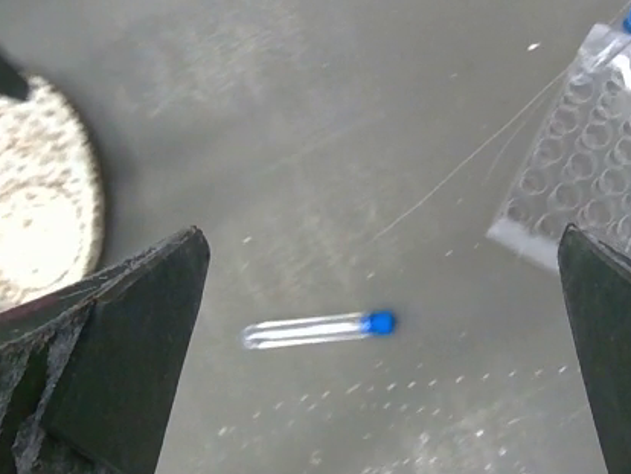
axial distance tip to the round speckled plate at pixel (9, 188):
6 inches.
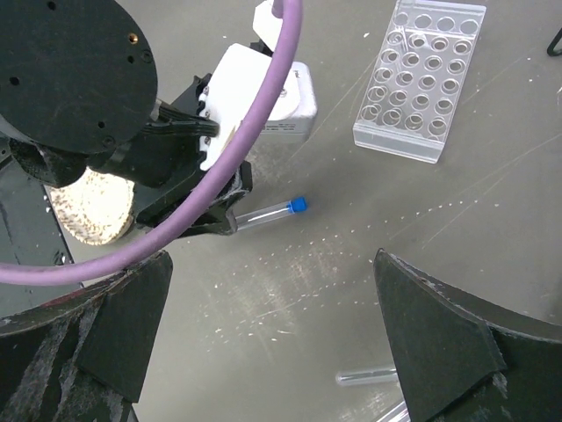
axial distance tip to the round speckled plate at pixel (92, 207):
7 inches.
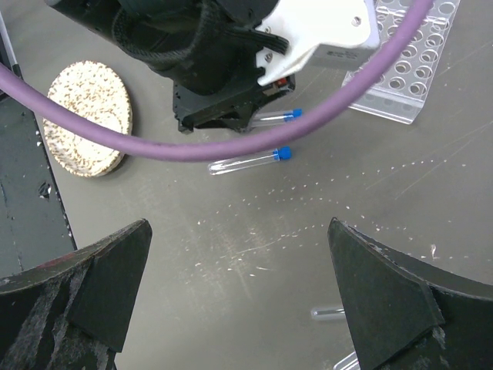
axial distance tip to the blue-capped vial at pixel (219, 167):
6 inches.
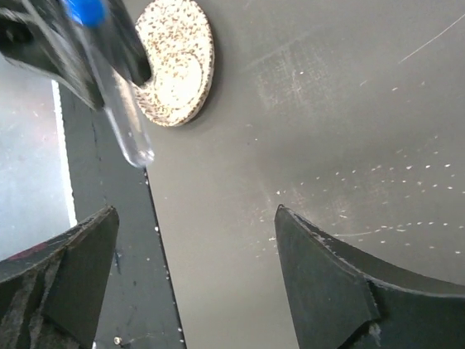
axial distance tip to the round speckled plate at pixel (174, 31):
11 inches.
